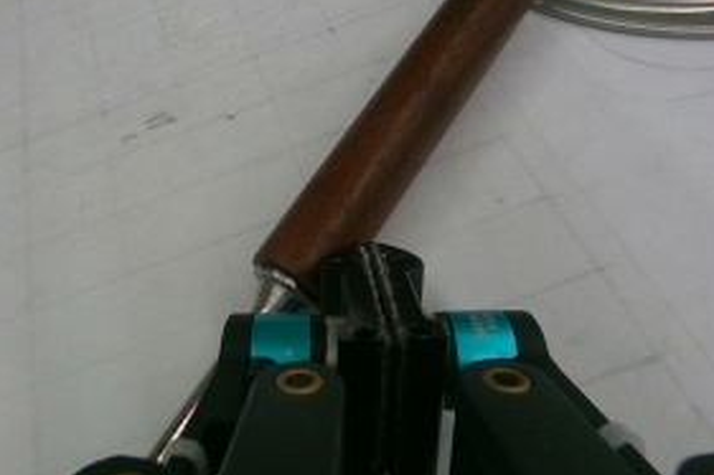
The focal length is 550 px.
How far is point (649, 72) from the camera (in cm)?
12.7
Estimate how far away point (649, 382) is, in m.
0.09
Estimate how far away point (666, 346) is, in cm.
9.6
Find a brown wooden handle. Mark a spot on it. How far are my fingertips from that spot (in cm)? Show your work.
Where the fingertips would meet: at (353, 306), depth ≈ 11.2 cm
Brown wooden handle: at (339, 214), depth ≈ 9.4 cm
Forward = object depth - fingertip depth = 9.4 - 11.2 = -1.8 cm
Right of the fingertips ≈ -0.4 cm
Down from the fingertips ≈ -1.7 cm
Total distance = √(forward² + right² + down²) = √((-1.8)² + (-0.4)² + (-1.7)²) = 2.5 cm
